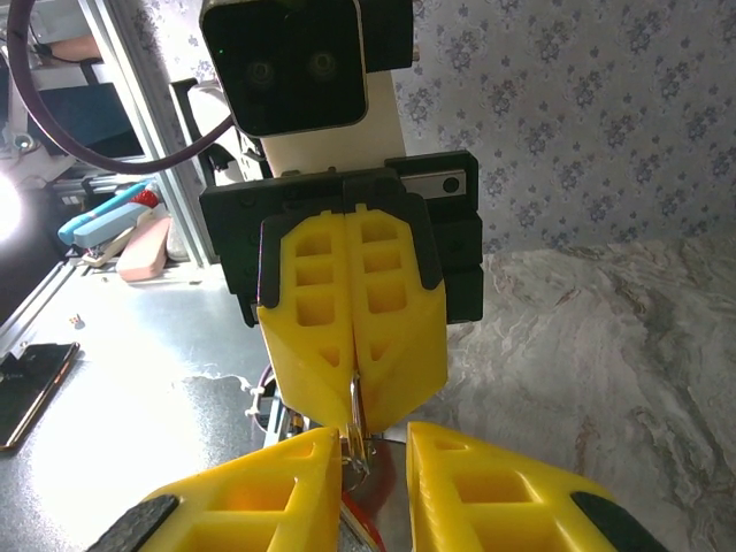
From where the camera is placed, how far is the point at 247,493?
73 millimetres

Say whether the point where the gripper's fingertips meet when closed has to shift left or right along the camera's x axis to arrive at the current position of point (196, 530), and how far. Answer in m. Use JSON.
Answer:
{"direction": "left", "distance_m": 0.024}

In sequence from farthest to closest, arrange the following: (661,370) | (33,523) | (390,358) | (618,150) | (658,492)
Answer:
(618,150), (661,370), (33,523), (658,492), (390,358)

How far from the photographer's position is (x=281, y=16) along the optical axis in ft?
0.401

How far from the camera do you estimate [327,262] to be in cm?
12.6

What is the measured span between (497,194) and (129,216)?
676 mm

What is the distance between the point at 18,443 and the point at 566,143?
2.681 feet

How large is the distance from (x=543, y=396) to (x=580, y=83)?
1.391 feet

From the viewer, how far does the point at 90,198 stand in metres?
1.063

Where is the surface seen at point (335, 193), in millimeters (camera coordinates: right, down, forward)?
(-12, -29, 157)

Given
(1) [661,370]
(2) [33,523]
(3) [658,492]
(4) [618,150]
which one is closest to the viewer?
(3) [658,492]

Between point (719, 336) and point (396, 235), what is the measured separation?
586mm

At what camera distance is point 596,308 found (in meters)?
0.595

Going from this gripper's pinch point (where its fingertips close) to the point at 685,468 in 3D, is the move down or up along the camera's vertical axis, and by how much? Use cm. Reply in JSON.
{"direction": "down", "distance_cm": 14.6}

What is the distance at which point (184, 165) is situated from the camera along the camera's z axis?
677 mm

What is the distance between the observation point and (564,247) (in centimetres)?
70.6

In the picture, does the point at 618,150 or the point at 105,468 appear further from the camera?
the point at 618,150

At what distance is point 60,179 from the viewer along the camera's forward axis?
3.604 ft

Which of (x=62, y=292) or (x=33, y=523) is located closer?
(x=33, y=523)

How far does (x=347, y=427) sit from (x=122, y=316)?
0.689m

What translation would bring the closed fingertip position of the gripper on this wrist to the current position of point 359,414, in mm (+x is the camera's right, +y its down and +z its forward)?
(-3, -4, 8)

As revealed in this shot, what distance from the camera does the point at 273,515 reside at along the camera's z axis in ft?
0.199

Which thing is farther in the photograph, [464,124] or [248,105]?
[464,124]

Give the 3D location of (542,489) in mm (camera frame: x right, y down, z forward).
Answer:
(25, 31, 65)

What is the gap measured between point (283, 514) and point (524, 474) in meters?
0.037

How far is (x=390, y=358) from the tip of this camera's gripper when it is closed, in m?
0.020

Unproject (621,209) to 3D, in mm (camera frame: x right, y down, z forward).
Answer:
(414, -109, 732)
